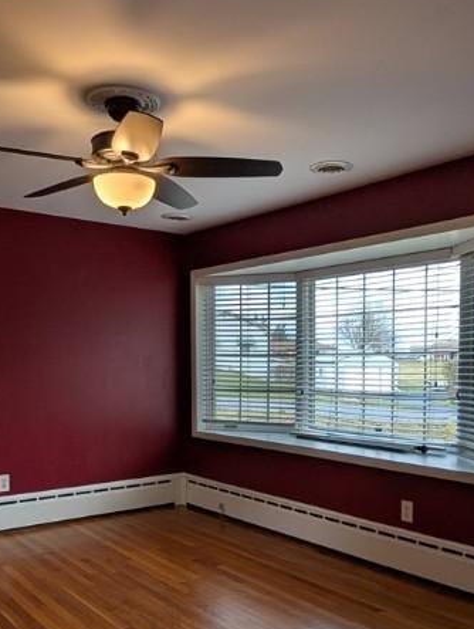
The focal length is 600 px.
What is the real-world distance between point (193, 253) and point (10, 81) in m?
3.09

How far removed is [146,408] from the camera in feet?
17.6

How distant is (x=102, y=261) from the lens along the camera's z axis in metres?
5.18

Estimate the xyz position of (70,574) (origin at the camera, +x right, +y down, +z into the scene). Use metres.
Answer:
(-1.04, 1.62, 3.58)

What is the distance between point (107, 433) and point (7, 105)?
3035 millimetres

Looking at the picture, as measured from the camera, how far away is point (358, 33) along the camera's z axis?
219 centimetres

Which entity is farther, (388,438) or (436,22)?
(388,438)

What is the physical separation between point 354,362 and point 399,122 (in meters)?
1.88

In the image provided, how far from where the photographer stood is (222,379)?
530cm

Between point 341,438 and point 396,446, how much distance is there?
1.68 ft

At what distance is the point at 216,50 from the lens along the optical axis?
2307 millimetres

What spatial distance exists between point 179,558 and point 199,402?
173 cm

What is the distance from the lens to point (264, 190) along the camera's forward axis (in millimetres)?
4137

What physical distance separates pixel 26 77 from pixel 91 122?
1.64 feet

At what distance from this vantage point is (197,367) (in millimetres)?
5422

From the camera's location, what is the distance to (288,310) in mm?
4898

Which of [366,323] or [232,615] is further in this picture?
[366,323]

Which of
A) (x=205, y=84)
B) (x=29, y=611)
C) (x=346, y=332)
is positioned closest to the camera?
(x=205, y=84)

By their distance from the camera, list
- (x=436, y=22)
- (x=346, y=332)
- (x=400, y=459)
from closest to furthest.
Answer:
(x=436, y=22), (x=400, y=459), (x=346, y=332)

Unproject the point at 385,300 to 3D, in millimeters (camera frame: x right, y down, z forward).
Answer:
(1031, -85, 4221)

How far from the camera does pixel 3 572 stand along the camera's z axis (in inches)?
143

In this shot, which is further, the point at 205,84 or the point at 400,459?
the point at 400,459

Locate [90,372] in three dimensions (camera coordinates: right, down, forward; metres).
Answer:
(-1.24, 0.50, 5.06)
